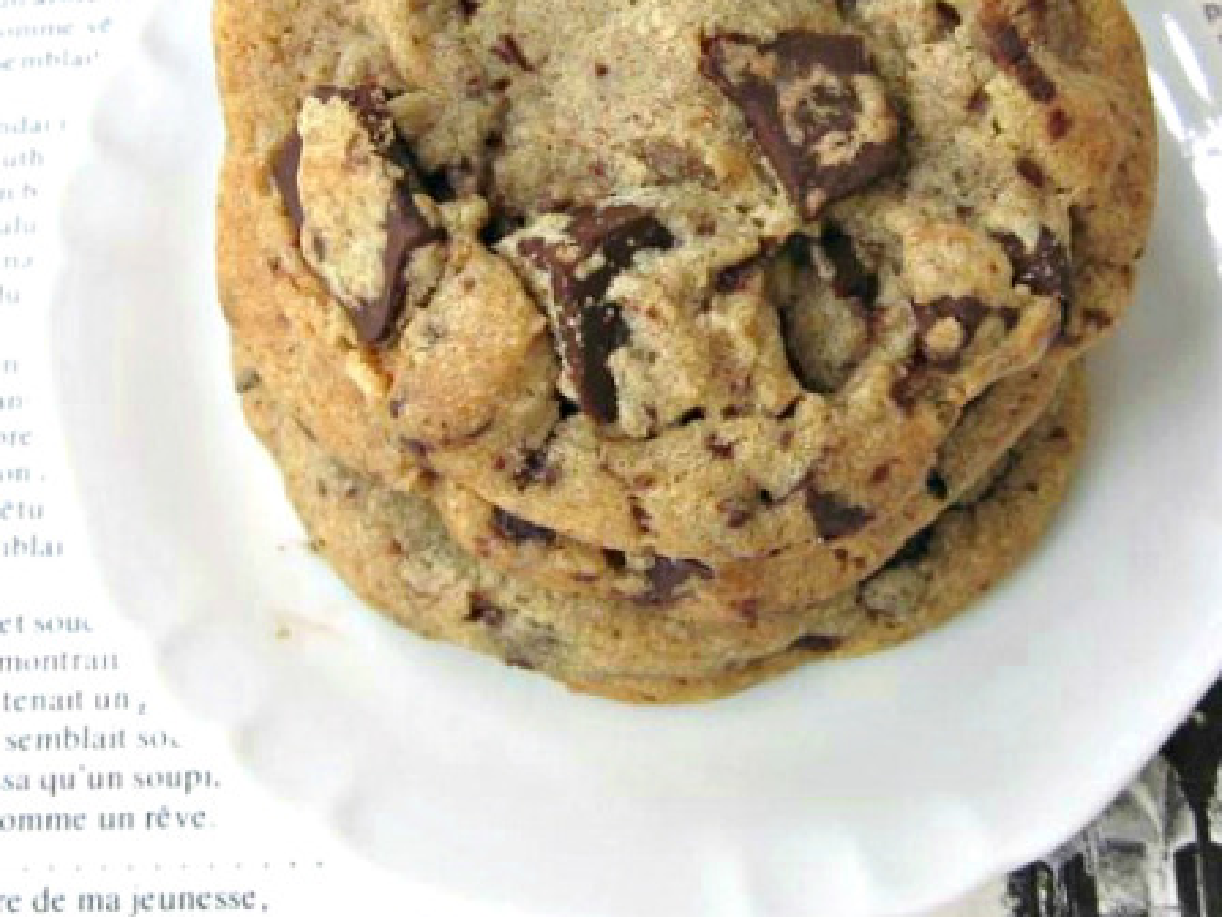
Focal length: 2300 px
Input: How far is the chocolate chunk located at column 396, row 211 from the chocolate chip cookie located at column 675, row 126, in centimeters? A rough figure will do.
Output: 3 cm
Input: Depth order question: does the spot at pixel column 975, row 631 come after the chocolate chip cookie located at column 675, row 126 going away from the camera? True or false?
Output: True
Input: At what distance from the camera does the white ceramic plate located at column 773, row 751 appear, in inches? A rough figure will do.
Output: 11 in
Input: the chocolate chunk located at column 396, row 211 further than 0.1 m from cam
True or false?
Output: True
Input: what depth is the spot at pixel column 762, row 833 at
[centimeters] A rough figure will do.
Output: 27 cm
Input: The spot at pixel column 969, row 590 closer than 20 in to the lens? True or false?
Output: True
